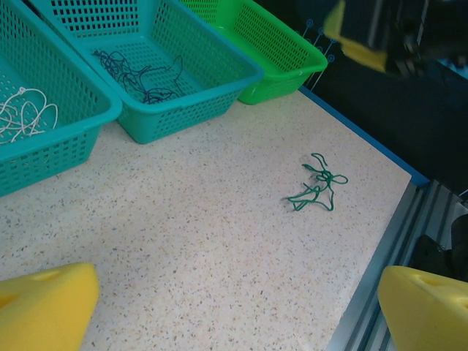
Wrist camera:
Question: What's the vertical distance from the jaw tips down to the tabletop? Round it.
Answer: 25 centimeters

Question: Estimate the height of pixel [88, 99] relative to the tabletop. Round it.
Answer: 8 centimeters

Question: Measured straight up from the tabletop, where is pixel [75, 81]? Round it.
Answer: 8 centimeters

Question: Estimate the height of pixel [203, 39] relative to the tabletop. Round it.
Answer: 9 centimeters

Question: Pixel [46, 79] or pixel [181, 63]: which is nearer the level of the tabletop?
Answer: pixel [181, 63]

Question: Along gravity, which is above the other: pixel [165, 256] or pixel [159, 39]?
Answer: pixel [159, 39]

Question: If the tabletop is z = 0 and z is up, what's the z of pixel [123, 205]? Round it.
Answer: 0 centimeters

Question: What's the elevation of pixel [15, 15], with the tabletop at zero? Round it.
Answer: 9 centimeters

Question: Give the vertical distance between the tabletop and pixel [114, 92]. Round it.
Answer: 11 centimeters

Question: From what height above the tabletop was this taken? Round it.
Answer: 33 centimeters

